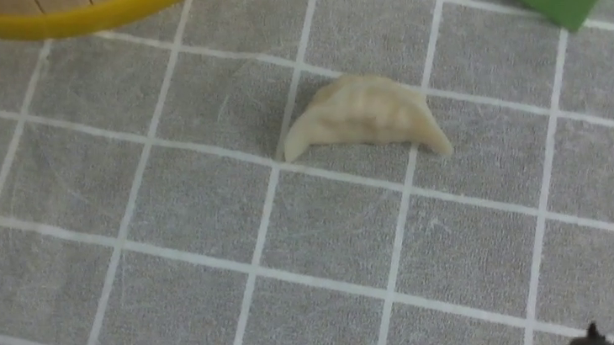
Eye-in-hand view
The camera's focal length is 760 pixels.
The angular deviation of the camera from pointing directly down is 20°.
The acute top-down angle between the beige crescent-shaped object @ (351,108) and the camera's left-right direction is 2°.
